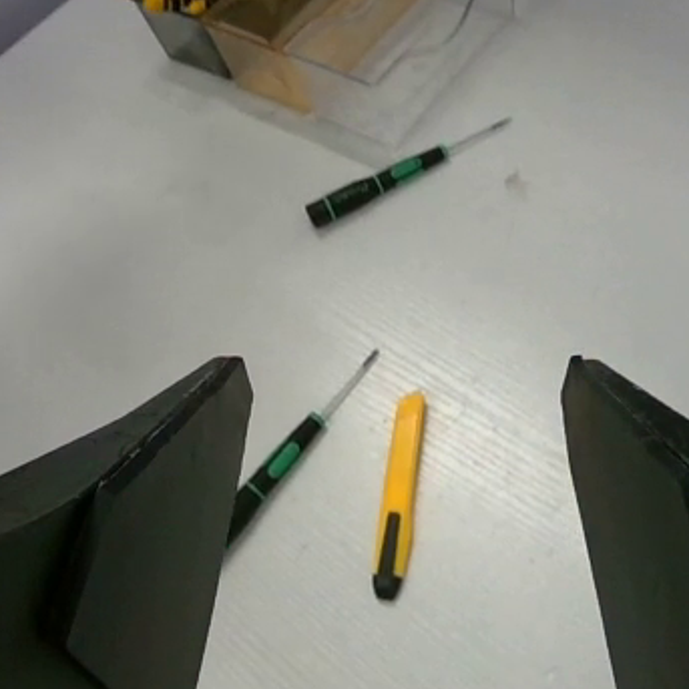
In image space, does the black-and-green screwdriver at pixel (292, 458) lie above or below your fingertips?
Below
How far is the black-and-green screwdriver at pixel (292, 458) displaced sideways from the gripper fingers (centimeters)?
Left by 5.6 centimeters
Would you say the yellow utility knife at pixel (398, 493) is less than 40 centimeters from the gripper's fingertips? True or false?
True
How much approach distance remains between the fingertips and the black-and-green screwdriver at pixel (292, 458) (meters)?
~0.108 meters
